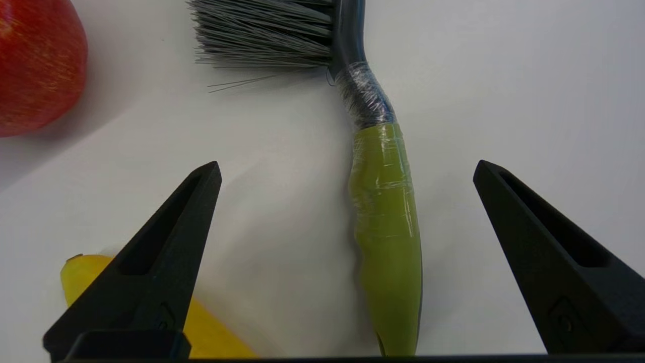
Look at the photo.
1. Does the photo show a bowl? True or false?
False.
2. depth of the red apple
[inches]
4.7 inches.
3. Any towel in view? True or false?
False.
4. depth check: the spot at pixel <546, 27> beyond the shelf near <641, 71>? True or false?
No shelf in this image.
